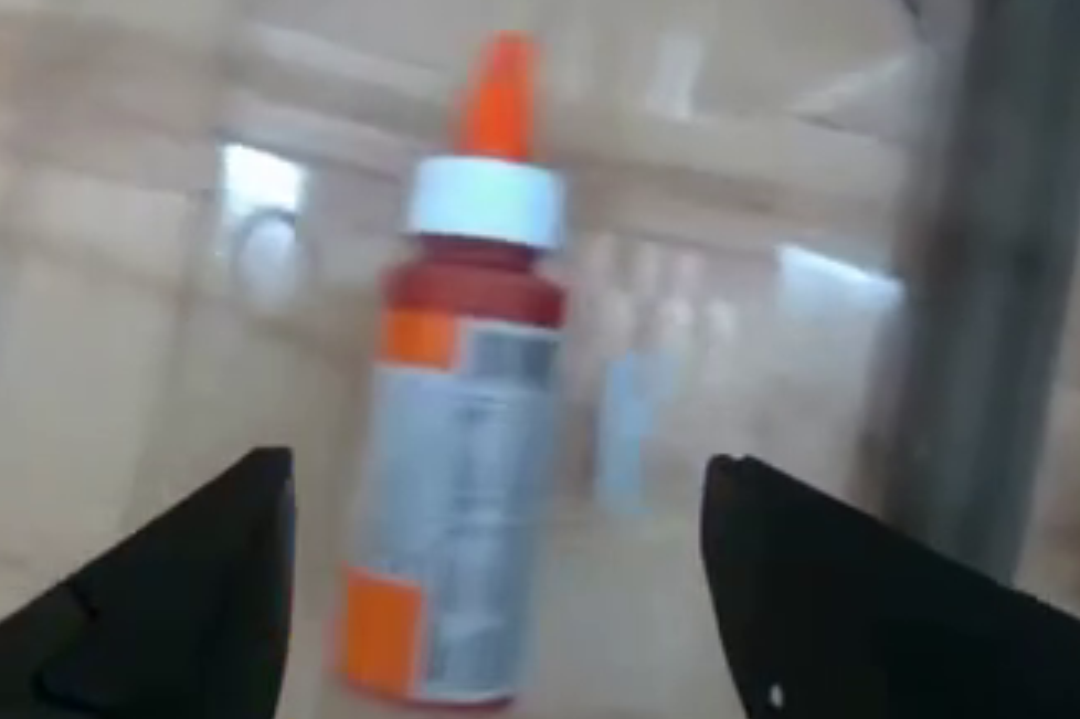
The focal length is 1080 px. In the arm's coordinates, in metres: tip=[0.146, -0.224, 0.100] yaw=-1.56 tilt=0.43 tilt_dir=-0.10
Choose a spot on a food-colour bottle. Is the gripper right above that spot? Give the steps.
Food-colour bottle: pixel (472, 323)
Spot straight below the gripper: (447, 459)
Offset right in the picture ≈ 0.004 m
Offset up in the picture ≈ 0.023 m
Picture right, in the arm's axes = (cos(yaw), sin(yaw)) = (cos(-1.56), sin(-1.56)) = (0.011, -1.000)
Picture up, in the arm's axes = (-sin(yaw), cos(yaw)) = (1.000, 0.011)
Move = offset right × picture right + offset up × picture up = 0.004 × (0.011, -1.000) + 0.023 × (1.000, 0.011) = (0.023, -0.004) m
Goal = tip + move = (0.146, -0.224) + (0.023, -0.004) = (0.169, -0.228) m
Distance to move = √(0.023² + (-0.004)²) = 0.023 m
Lined up (within 0.02 m)? 0.023 ≥ 0.02, so no
